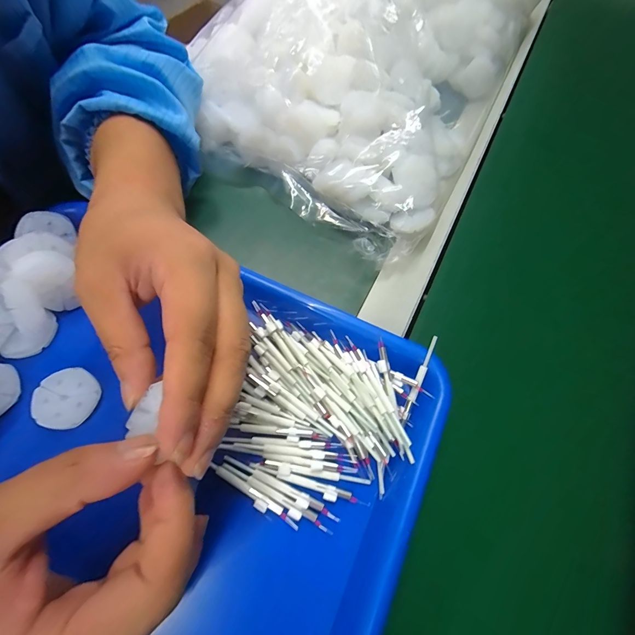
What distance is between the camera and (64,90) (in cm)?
22.1

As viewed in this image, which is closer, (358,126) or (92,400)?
(92,400)

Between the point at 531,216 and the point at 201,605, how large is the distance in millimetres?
1451

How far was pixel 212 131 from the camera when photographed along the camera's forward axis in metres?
0.302

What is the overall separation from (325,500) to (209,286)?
0.146 m

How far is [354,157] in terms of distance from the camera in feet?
0.907

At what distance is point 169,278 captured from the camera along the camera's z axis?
144 millimetres

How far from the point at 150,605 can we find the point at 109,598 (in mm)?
14

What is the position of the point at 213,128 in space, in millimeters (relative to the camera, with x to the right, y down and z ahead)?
(-95, -173, 301)

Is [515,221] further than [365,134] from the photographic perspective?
Yes

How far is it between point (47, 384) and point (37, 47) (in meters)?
0.221

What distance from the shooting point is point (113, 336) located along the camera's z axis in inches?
6.26

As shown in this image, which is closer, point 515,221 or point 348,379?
point 348,379

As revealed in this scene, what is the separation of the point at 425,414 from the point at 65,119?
31.2 cm

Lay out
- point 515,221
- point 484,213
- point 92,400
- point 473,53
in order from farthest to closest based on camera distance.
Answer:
point 484,213, point 515,221, point 473,53, point 92,400

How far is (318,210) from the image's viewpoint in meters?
0.293

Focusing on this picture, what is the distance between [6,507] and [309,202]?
266mm

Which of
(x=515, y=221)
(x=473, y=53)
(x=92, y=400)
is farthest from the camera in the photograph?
(x=515, y=221)

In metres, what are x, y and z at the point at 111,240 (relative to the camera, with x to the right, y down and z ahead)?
(-0.101, -0.038, 0.162)

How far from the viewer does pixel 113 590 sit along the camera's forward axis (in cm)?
11.6

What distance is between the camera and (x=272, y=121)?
11.38 inches

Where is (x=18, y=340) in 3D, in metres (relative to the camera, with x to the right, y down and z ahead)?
(-0.207, 0.016, 0.227)

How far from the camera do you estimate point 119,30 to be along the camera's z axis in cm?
25.0
